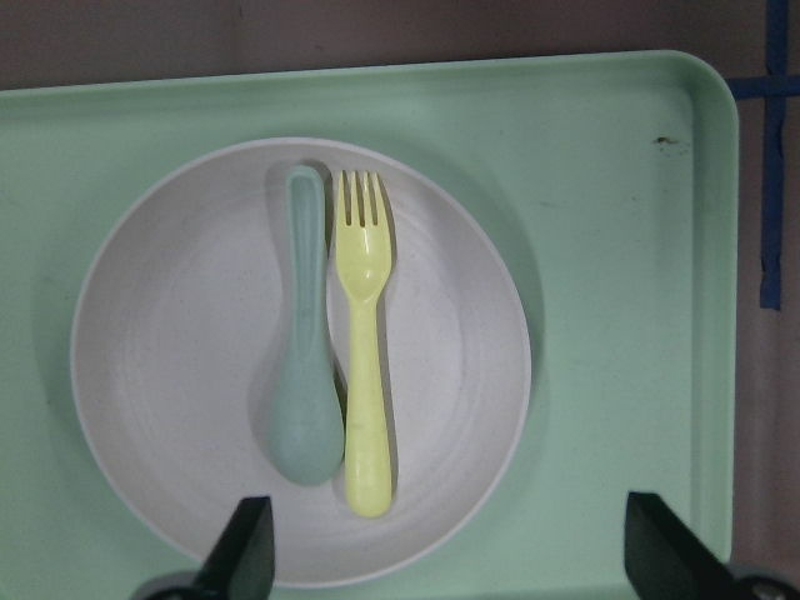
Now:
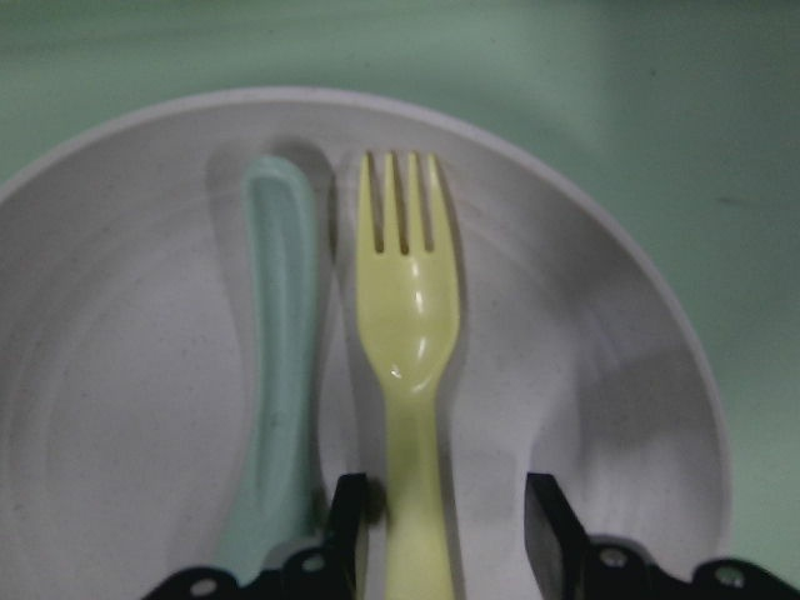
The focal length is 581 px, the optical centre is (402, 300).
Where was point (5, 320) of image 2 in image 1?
[149, 252]
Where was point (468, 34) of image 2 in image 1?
[400, 110]
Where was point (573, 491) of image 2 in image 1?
[456, 367]
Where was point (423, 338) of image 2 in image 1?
[369, 271]
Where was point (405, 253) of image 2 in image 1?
[362, 225]
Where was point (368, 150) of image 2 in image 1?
[343, 169]
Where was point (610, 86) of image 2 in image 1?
[476, 140]
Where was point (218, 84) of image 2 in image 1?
[266, 132]
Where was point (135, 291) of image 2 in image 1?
[216, 241]
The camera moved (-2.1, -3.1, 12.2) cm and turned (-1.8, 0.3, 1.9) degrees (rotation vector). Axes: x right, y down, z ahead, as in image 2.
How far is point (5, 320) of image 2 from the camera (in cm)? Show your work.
Same point in image 1: (149, 252)
Lens distortion: small
Without the rotation = (149, 252) rotated by (1.8, -0.3, -1.9) degrees = (143, 242)
Parallax in x = 143 - 5 = 138 px
Pixels from centre = 143 - 402 = -259 px
Depth = (focal length * move right - pixels from centre * move ahead) / parallax = (581 * (-2.1) - (-259) * 12.2) / 138 = (-1220.1 - (-3159.8)) / 138 = 1939.7 / 138 = 14.1 cm
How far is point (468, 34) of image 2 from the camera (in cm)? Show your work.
Same point in image 1: (400, 110)
Lens distortion: small
Without the rotation = (400, 110) rotated by (1.8, -0.3, -1.9) degrees = (390, 90)
Parallax in x = 390 - 468 = -78 px
Pixels from centre = 390 - 402 = -12 px
Depth = (focal length * move right - pixels from centre * move ahead) / parallax = (581 * (-2.1) - (-12) * 12.2) / (-78) = (-1220.1 - (-146.4)) / (-78) = -1073.7 / (-78) = 13.8 cm
